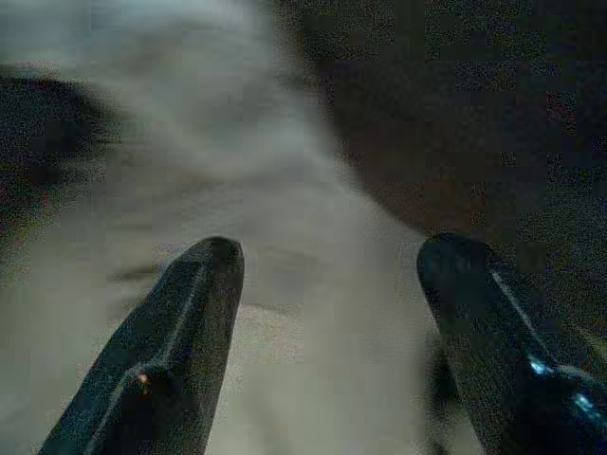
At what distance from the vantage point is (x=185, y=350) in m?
0.064

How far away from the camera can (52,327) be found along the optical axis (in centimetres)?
85.9

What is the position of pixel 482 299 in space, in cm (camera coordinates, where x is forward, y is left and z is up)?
(7.0, -3.1, -1.4)

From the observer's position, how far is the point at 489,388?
0.225ft

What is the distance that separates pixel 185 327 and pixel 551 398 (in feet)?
0.191

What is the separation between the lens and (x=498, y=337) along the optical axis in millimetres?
65

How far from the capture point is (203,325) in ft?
0.218

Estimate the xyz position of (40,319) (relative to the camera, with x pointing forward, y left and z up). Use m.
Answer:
(0.864, 0.617, -0.222)

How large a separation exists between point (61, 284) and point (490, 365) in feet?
3.313

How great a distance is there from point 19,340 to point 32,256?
0.192 metres

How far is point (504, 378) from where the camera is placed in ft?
0.209

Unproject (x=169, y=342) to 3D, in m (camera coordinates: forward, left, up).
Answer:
(0.064, 0.024, -0.020)

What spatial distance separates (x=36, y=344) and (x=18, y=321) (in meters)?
0.072

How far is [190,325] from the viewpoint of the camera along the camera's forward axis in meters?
0.066

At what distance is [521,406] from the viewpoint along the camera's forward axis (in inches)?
2.39

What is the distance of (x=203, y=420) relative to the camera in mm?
69

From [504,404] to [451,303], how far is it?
0.081 ft
